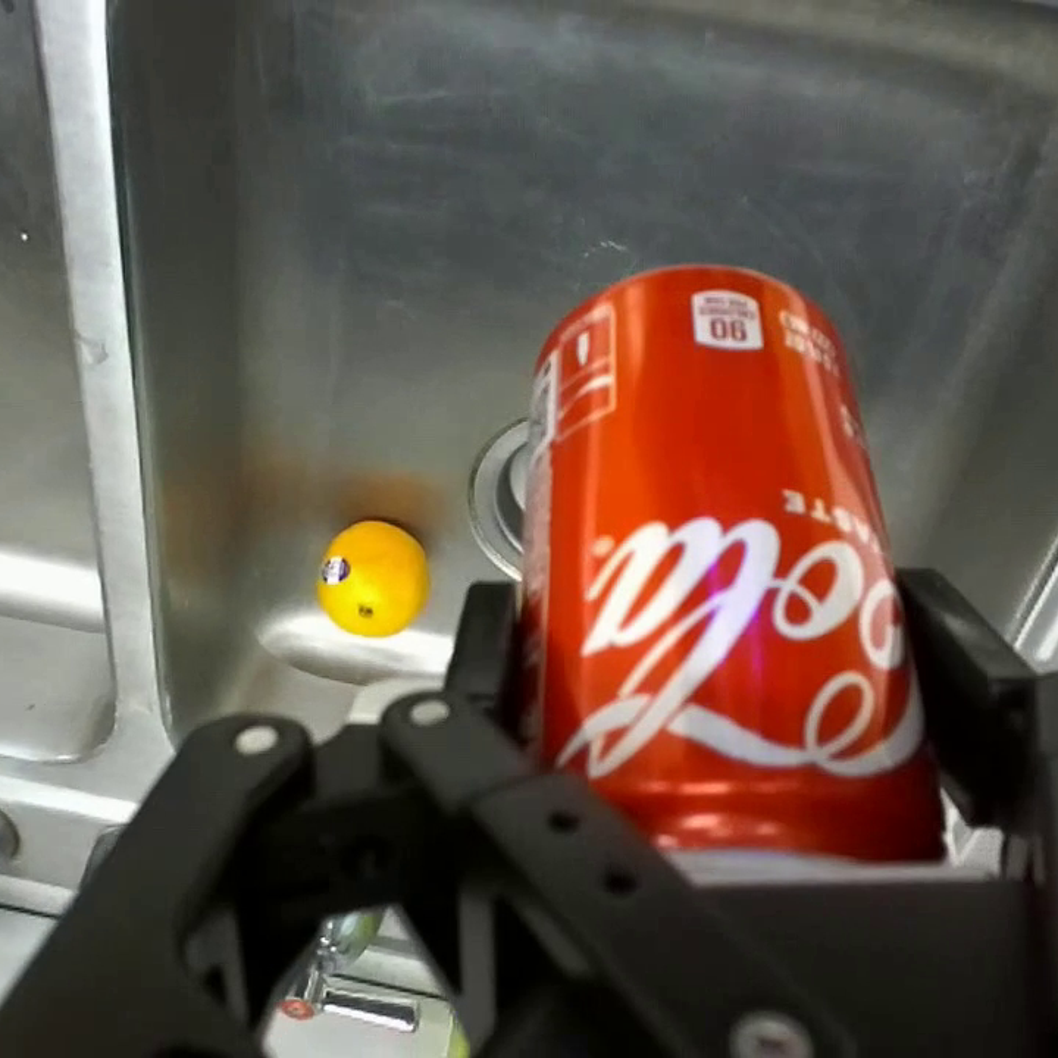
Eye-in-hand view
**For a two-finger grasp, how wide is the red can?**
0.05 meters

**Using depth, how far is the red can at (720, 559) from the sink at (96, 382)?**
0.34 meters

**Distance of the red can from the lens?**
0.14 meters

